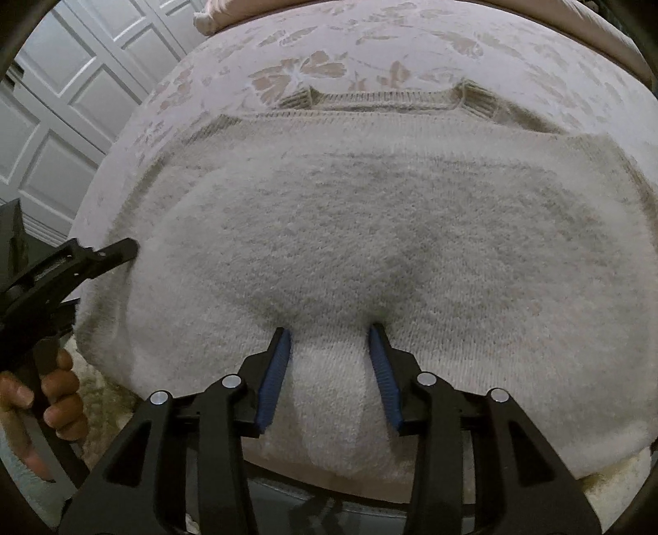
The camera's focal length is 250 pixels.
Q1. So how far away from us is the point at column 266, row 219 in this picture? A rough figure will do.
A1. 14 centimetres

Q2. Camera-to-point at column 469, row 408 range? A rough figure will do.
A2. 7 centimetres

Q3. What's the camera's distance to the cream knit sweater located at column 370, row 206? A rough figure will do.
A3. 13 centimetres

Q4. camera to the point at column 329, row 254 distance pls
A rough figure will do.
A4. 13 centimetres

